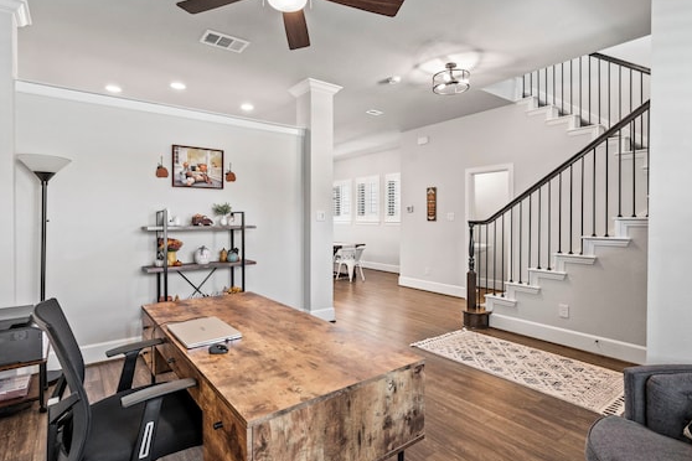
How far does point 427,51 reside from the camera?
3.68 metres

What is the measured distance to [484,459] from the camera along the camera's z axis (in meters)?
2.09

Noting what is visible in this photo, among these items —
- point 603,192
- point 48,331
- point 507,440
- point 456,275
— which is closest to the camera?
point 48,331

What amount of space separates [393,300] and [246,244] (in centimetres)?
271

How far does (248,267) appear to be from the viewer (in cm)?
427

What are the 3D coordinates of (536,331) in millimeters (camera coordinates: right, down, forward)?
(2081, 1105, 4171)

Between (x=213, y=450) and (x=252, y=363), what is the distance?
1.04 feet

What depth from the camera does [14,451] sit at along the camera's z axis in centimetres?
199

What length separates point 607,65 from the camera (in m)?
5.04

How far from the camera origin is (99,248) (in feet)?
10.7

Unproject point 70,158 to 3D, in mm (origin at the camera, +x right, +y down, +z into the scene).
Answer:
(-2465, -648, 3100)

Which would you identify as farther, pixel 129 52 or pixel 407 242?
pixel 407 242

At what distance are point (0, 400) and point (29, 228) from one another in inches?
52.5

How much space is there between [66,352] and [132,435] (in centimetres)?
44

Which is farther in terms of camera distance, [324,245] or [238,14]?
[324,245]

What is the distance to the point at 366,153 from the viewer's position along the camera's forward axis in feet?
30.3

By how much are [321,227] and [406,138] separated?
127 inches

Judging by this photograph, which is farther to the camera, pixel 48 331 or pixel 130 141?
pixel 130 141

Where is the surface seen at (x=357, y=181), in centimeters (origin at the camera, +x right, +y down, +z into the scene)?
(29, -131, 967)

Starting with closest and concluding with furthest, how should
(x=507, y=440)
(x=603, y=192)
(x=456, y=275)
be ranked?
(x=507, y=440) < (x=603, y=192) < (x=456, y=275)

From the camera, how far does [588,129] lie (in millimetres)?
4692

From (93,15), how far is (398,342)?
13.5ft

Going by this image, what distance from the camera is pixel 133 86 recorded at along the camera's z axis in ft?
14.5
